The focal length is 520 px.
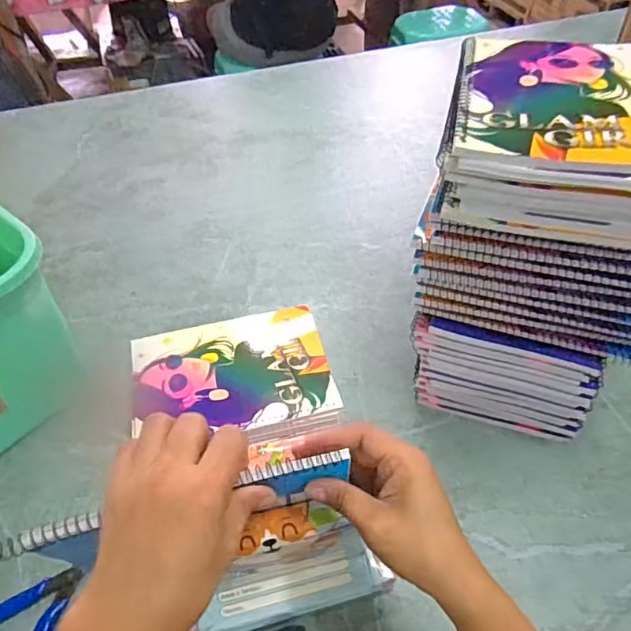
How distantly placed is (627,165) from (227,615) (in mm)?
427

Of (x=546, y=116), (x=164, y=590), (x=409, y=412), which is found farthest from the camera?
(x=409, y=412)

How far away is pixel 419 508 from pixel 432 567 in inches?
1.30

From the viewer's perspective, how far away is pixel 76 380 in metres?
0.574

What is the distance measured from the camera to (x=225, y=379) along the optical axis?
531 millimetres

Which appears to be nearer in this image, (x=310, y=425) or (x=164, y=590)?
(x=164, y=590)

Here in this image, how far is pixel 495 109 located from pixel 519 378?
0.775 ft

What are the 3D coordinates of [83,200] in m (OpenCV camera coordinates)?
(-0.375, -0.182, 0.858)

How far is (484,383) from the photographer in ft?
1.644

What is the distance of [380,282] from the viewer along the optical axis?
0.678 metres

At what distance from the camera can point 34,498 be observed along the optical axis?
0.492 metres

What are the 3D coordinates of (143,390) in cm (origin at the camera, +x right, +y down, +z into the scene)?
(-17.3, 7.8, 52.4)

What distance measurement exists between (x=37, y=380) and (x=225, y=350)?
186 mm

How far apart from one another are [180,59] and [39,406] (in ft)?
7.774

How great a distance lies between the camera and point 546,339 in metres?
0.448

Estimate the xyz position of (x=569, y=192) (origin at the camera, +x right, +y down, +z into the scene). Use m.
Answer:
(0.167, -0.079, 0.349)

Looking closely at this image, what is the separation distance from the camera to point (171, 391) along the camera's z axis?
52.2 cm

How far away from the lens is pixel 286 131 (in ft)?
3.249

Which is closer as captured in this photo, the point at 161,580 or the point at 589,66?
the point at 161,580

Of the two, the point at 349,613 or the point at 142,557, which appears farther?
the point at 349,613

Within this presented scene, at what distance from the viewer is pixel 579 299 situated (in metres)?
0.416

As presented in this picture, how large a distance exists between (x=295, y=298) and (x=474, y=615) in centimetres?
44.5

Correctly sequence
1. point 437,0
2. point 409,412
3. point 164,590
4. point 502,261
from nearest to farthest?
point 164,590 < point 502,261 < point 409,412 < point 437,0
